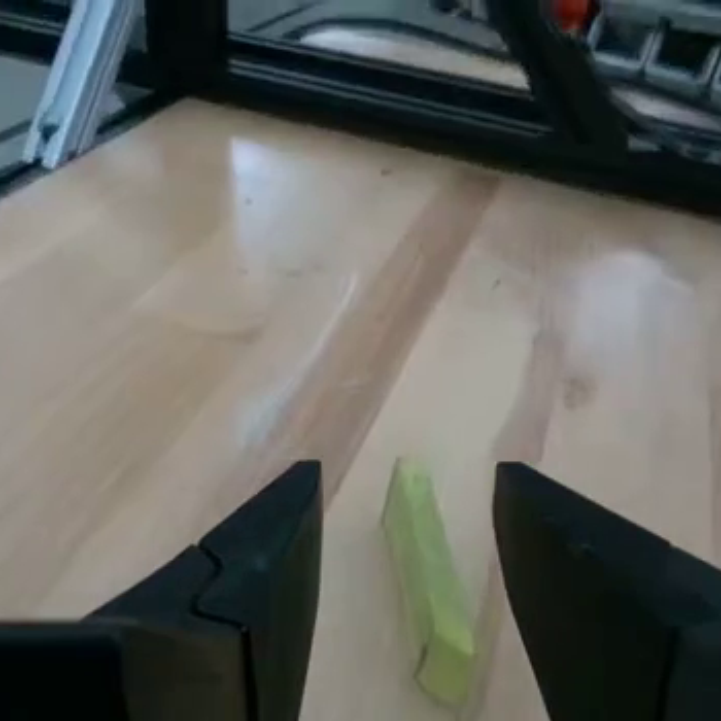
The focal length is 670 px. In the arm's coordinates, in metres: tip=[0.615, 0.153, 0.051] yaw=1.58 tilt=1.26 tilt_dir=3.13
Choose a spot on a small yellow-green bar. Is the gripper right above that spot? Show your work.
Small yellow-green bar: at (427, 588)
Spot straight below the gripper: (377, 647)
Offset right in the image ≈ 0.008 m
Offset up in the image ≈ 0.002 m
Image right, in the arm's axes = (cos(yaw), sin(yaw)) = (cos(1.58), sin(1.58)) = (-0.009, 1.000)
Image up, in the arm's axes = (-sin(yaw), cos(yaw)) = (-1.000, -0.009)
Move = offset right · image right + offset up · image up = 0.008 · (-0.009, 1.000) + 0.002 · (-1.000, -0.009) = (-0.002, 0.008) m
Goal = tip + move = (0.615, 0.153) + (-0.002, 0.008) = (0.613, 0.161) m
Distance to move = √((-0.002)² + 0.008²) = 0.008 m
Lined up (within 0.02 m)? 0.008 < 0.02, so yes
